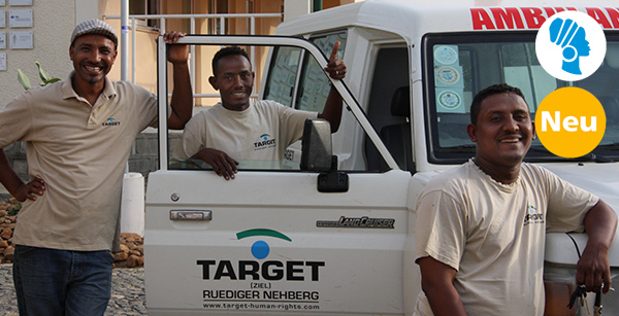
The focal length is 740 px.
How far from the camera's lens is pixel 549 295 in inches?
103

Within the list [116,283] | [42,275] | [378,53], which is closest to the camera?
[42,275]

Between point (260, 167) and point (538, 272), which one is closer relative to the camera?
point (538, 272)

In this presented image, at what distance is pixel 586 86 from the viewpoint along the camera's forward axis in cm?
360

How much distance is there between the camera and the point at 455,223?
251 cm

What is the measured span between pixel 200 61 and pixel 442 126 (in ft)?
6.44

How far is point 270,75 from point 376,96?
1277mm

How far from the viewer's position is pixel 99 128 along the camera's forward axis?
3385 millimetres

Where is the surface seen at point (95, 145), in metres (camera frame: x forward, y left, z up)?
(3.37, 0.98, 0.06)

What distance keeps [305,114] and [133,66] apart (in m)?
5.36

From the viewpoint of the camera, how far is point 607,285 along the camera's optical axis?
2551 mm

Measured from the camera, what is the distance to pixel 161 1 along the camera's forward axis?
437 inches

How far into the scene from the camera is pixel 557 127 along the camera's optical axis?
3471mm

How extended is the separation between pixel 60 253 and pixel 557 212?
214cm

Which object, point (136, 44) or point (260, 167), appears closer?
point (260, 167)

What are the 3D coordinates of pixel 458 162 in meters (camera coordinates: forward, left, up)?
(3.38, -0.68, -0.02)

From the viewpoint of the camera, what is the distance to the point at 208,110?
12.0 ft

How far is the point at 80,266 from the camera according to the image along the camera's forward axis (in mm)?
3354

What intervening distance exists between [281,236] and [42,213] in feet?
3.56

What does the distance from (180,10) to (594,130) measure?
9071 mm

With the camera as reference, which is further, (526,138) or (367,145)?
(367,145)

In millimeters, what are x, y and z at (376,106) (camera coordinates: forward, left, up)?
(4109, -371, 288)

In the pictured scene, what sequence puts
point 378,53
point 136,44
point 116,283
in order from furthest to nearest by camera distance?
point 136,44
point 116,283
point 378,53
